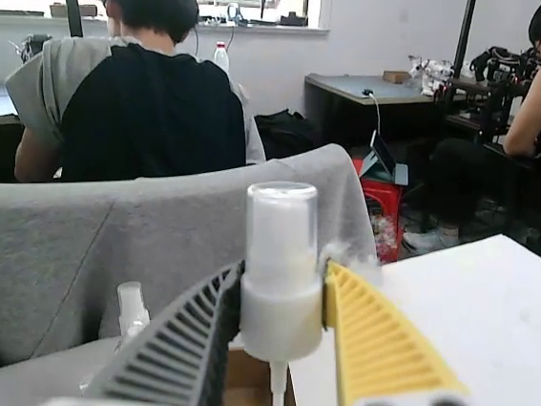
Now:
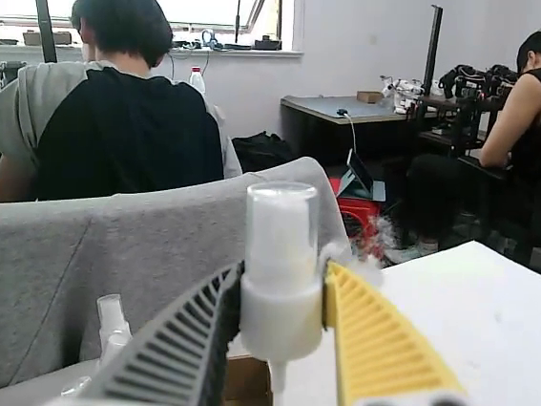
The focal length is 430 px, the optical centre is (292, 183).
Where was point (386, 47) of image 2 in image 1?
[416, 25]
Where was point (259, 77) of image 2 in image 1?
[283, 54]
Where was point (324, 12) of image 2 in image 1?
out of view
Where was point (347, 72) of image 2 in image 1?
[374, 50]
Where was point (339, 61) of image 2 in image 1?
[366, 39]
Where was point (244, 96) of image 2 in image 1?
[268, 73]
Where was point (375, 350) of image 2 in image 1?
on the gripper
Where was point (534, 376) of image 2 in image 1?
out of view
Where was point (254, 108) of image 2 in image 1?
[277, 86]
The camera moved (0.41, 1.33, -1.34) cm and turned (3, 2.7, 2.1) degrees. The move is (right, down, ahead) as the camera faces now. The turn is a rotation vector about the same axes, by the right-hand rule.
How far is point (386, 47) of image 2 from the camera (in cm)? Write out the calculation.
Match in image 1: (416, 25)
Lens distortion: small
Without the rotation = (416, 25) rotated by (-3, -2.7, -2.1) degrees = (387, 48)
Disparity in x = 387 - 386 = 1 px, too small to triangulate
Depth ≈ 294.0 cm
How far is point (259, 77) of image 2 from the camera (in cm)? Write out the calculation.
Match in image 1: (283, 54)
Lens distortion: small
Without the rotation = (283, 54) rotated by (-3, -2.7, -2.1) degrees = (259, 79)
Disparity in y = 79 - 77 = 2 px, too small to triangulate
Depth ≈ 258.9 cm
